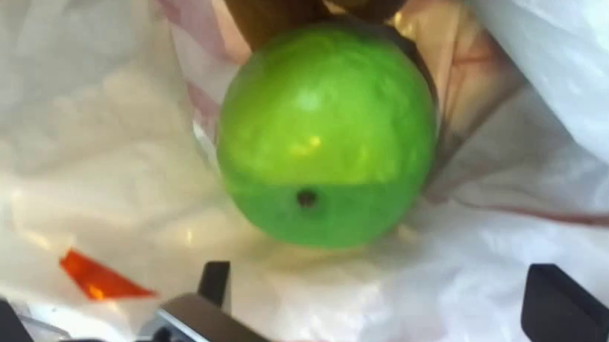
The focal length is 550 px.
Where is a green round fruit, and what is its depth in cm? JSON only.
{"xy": [328, 113], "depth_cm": 16.3}
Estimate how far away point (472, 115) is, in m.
0.191
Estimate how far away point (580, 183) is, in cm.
17.9
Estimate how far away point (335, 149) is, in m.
0.166
